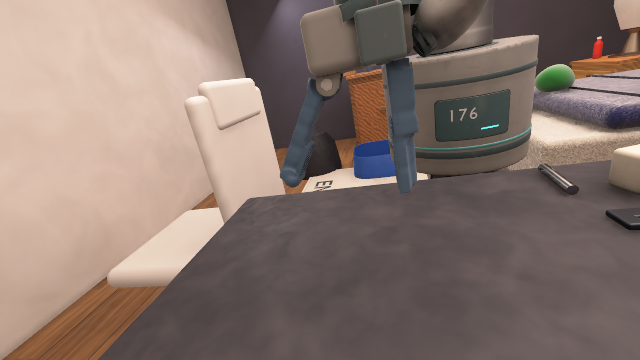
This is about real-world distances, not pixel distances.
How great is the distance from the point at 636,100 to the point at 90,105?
284.6cm

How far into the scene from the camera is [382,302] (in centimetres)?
26.0

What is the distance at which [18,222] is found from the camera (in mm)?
1430

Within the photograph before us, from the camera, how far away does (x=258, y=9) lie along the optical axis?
12.417 ft

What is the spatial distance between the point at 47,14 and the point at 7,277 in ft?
4.817

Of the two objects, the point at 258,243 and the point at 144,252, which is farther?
the point at 144,252

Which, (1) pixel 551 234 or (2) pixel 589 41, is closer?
(1) pixel 551 234

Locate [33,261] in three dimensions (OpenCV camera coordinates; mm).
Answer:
(-1479, 421, 1472)

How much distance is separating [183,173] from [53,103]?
3.608ft

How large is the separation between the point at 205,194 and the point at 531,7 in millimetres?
4215

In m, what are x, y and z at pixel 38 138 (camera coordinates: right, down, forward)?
(-1.534, -0.226, 1.554)

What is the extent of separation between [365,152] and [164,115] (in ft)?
6.253

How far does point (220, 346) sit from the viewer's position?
0.247 m

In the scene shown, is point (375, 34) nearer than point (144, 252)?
Yes

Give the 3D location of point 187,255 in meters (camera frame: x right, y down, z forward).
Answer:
(-0.440, 0.251, 0.948)

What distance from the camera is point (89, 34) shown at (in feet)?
6.243

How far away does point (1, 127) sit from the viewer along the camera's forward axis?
4.617ft

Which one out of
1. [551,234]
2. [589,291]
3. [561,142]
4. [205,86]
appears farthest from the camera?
[561,142]

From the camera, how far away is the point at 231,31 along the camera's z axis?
12.702ft

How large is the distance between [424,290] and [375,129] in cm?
306.8

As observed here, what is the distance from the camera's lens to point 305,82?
4.028 metres

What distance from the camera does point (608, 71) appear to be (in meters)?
2.163

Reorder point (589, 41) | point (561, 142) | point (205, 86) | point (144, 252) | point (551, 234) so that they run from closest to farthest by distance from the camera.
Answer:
point (551, 234) → point (205, 86) → point (144, 252) → point (561, 142) → point (589, 41)
